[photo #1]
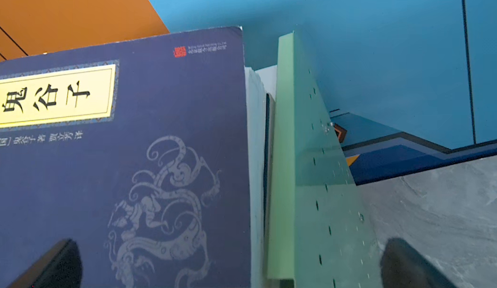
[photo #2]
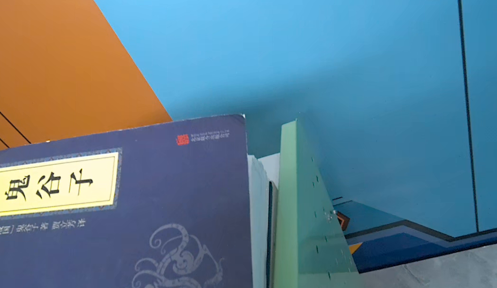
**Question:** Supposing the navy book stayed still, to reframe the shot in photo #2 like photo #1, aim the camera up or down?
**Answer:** Down.

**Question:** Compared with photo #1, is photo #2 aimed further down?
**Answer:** No.

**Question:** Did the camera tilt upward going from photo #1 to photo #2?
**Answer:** Yes.

